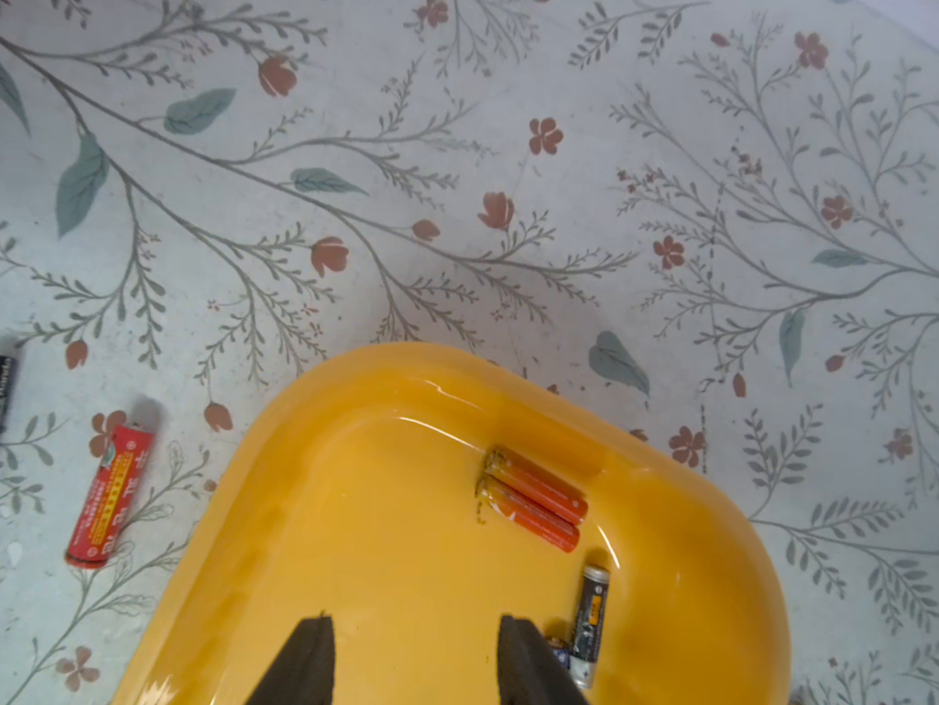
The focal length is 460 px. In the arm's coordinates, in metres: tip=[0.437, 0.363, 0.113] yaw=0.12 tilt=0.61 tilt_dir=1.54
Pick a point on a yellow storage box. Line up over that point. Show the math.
Yellow storage box: at (373, 527)
Spot straight below the gripper: (393, 557)
Gap right in the picture ≈ -0.009 m
Gap up in the picture ≈ 0.011 m
Picture right, in the arm's axes = (cos(yaw), sin(yaw)) = (cos(0.12), sin(0.12)) = (0.993, 0.120)
Picture up, in the arm's axes = (-sin(yaw), cos(yaw)) = (-0.120, 0.993)
Move = gap right * picture right + gap up * picture up = -0.009 * (0.993, 0.120) + 0.011 * (-0.120, 0.993) = (-0.010, 0.010) m
New position = tip + move = (0.437, 0.363) + (-0.010, 0.010) = (0.427, 0.373) m
Length of the move = sqrt((-0.010)^2 + 0.010^2) = 0.014 m
Already lined up (within 0.02 m)? 0.014 < 0.02, so yes
